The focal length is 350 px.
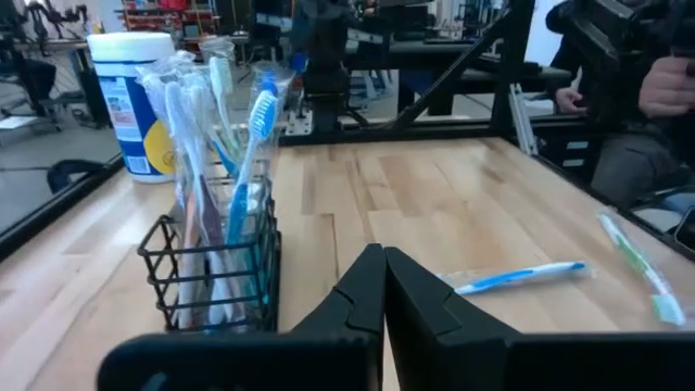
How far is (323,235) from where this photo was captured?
0.330 m

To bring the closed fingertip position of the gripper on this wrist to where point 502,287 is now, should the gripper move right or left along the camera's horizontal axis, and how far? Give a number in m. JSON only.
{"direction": "right", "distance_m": 0.104}

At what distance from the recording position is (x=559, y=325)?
229 mm

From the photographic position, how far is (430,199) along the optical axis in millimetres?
393

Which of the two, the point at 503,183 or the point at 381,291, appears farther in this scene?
the point at 503,183

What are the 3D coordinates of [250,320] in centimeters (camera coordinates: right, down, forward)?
(-5.7, 7.0, 20.0)

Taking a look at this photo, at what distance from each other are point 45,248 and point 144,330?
16.7cm

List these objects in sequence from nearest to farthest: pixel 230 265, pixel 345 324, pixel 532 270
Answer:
pixel 345 324, pixel 230 265, pixel 532 270

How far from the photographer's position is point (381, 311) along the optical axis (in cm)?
6.6

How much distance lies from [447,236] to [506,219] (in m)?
0.072

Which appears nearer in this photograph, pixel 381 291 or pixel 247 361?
pixel 247 361

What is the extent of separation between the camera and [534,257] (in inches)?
11.56

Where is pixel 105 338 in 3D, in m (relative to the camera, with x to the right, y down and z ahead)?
(-0.157, 0.089, 0.223)

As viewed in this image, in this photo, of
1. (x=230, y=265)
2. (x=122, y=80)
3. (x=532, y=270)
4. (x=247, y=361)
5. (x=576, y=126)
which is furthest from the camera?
(x=576, y=126)

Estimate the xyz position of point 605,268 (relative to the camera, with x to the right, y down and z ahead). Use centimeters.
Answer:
(20.4, 5.6, 27.9)

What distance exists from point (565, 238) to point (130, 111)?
48.5 centimetres

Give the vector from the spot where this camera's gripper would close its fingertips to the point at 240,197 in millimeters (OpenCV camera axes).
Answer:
(-69, -20, 77)

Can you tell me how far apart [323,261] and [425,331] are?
23.4cm

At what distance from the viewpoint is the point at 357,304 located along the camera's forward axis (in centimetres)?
6.8

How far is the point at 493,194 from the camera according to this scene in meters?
0.399

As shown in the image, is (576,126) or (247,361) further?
(576,126)

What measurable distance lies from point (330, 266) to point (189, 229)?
131 mm

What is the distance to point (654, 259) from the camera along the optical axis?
289 millimetres

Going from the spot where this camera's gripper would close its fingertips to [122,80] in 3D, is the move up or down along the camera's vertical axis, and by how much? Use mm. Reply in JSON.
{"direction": "up", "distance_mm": 156}

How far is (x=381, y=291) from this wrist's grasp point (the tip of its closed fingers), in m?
0.035

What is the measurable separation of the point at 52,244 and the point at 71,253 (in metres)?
0.029

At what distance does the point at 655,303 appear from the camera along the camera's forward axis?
0.244 meters
